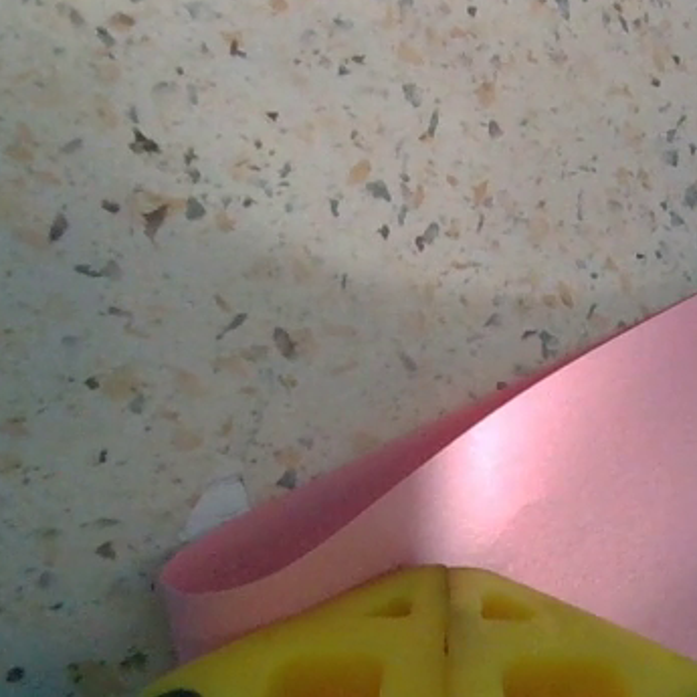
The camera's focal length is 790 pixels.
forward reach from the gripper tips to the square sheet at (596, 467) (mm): 21
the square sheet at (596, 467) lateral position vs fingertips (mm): right 21
